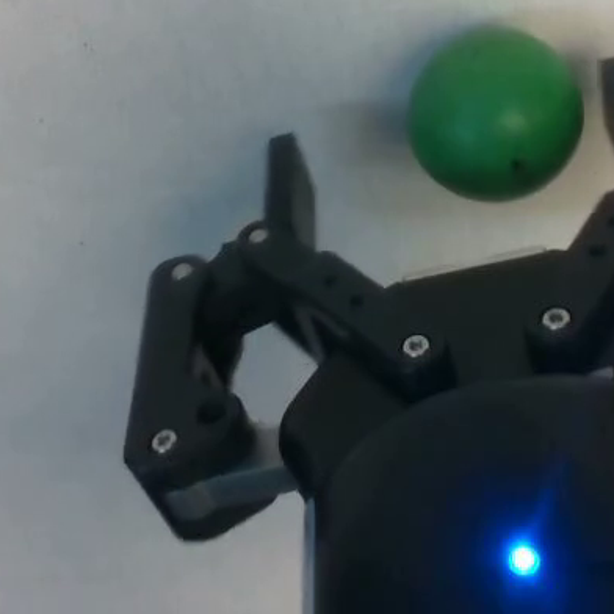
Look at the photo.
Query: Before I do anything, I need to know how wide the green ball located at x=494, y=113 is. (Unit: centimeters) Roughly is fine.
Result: 4
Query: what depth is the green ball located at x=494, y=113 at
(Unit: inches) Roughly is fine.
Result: 9
